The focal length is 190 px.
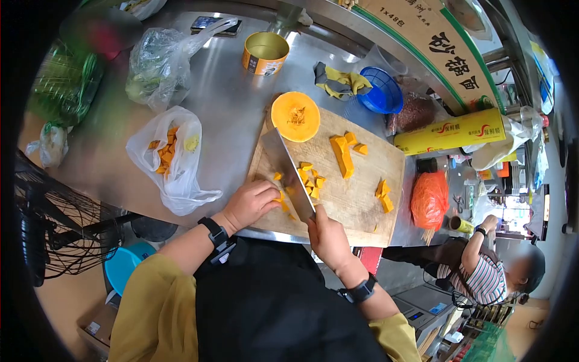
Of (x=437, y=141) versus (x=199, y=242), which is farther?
(x=437, y=141)

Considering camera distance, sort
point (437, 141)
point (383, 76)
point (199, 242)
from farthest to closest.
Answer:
point (383, 76) → point (437, 141) → point (199, 242)

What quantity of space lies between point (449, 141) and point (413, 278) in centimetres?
251.8

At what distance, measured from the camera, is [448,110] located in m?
0.516

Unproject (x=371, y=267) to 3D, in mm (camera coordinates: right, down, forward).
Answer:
(552, 615, 1209)

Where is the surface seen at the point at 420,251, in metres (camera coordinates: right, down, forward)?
(0.726, 0.391, 0.868)

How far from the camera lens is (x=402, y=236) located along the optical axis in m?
0.609

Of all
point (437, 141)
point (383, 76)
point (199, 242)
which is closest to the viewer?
point (199, 242)

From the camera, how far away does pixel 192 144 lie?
12.35 inches

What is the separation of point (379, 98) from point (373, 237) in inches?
18.48

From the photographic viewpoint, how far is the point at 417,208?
60.3cm

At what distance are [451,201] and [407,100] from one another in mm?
758

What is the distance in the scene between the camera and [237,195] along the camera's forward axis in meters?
0.346

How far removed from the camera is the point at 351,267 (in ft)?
0.975

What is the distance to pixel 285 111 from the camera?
0.382 m

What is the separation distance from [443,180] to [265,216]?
709 mm

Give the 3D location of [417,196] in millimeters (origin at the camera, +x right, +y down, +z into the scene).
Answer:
(463, 44, 608)

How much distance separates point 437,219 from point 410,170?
0.762 feet

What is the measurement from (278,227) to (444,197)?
0.679 meters

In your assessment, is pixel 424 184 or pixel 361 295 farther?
pixel 424 184

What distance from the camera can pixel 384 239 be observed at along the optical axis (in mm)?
539

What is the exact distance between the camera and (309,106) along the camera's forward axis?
15.88 inches
